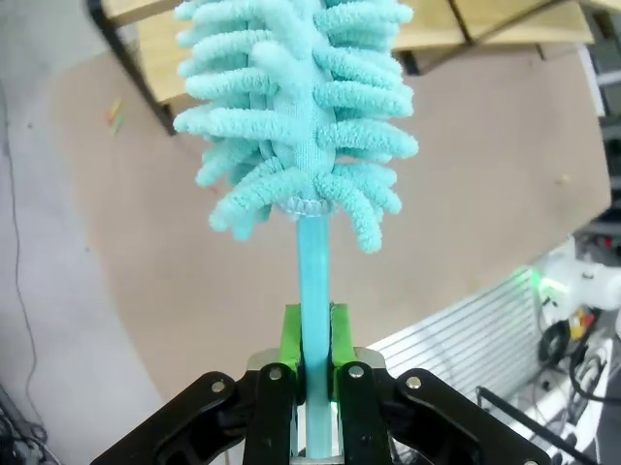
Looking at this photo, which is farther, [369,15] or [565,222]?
[565,222]

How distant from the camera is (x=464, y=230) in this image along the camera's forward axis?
0.606 metres

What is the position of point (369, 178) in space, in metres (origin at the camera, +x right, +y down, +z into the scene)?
(0.018, -0.018, 0.106)

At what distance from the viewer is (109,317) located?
4.024 ft

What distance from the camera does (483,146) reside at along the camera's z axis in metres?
0.600

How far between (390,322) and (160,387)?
0.402m

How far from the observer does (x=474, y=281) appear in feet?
2.059

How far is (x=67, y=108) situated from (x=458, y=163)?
65.8 centimetres

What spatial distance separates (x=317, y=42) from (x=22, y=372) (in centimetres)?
182.3

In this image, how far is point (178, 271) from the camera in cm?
48.9

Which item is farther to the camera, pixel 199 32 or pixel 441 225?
pixel 441 225

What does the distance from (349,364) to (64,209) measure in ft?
4.679

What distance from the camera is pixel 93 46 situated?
1.094 m

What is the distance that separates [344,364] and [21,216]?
1.530 m

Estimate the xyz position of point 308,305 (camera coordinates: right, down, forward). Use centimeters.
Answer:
(-0.1, 2.2, 11.3)

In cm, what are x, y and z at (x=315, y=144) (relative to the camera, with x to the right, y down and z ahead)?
(0.1, -2.6, 9.5)

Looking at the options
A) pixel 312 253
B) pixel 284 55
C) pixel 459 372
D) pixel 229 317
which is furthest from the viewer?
pixel 459 372

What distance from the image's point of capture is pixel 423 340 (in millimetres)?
774

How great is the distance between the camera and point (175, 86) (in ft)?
1.039

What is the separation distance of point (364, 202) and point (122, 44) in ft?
0.581

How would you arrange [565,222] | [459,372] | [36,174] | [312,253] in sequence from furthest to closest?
1. [36,174]
2. [459,372]
3. [565,222]
4. [312,253]

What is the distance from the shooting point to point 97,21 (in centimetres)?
13.2

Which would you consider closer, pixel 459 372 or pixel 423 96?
pixel 423 96
